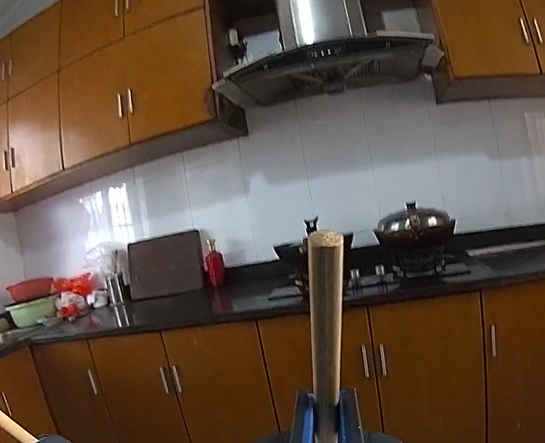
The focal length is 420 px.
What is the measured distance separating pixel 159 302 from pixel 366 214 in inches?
40.94

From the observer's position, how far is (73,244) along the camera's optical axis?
2304 millimetres

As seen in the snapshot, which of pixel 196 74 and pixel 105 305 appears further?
pixel 105 305

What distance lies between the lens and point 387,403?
131.1cm

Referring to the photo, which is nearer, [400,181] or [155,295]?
[400,181]

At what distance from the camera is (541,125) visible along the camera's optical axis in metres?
1.66

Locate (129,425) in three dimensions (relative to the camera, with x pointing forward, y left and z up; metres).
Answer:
(1.569, 0.636, -0.830)

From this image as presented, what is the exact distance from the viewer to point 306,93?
1.88 metres

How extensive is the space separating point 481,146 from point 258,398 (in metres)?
1.45

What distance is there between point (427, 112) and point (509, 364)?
115.9cm

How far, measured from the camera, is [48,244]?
7.750 ft

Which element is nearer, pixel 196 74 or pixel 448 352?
pixel 448 352

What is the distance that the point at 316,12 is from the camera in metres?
1.60

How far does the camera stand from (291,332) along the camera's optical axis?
1.38m

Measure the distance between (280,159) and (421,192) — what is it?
0.67m

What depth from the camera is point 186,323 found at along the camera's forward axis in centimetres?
147.5

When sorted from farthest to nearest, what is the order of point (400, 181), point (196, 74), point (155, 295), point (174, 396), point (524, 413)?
point (155, 295)
point (400, 181)
point (196, 74)
point (174, 396)
point (524, 413)

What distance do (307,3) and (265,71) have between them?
0.40m

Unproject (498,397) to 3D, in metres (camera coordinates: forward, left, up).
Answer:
(1.213, -0.779, -0.592)

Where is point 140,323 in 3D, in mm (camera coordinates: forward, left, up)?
(1536, 517, -372)

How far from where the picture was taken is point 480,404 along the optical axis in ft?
4.04

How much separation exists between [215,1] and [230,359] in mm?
1531

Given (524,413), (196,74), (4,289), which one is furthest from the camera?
(4,289)
